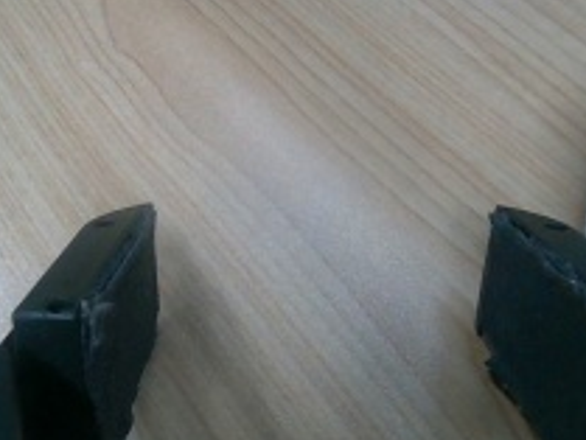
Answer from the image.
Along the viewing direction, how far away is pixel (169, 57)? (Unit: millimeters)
140 millimeters

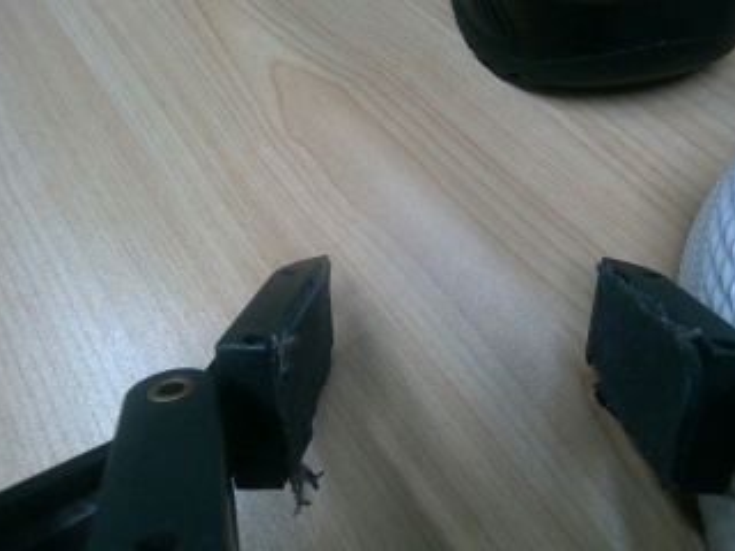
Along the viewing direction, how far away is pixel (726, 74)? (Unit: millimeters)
144 millimeters

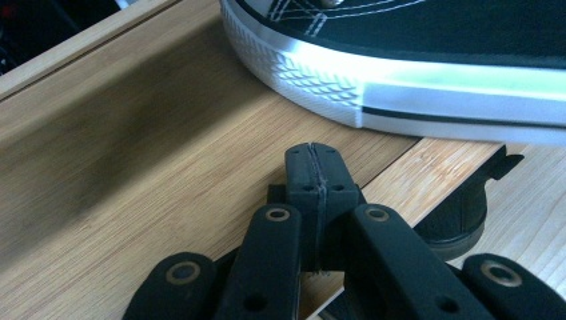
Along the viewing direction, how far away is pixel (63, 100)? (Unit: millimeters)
170 millimeters

